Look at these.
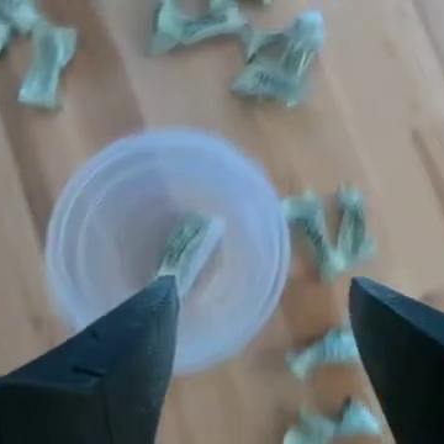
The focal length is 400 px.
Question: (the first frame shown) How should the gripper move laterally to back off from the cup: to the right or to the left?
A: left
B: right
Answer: B

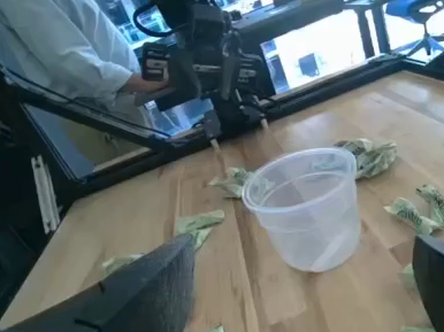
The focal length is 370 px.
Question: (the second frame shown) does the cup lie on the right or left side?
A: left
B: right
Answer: B

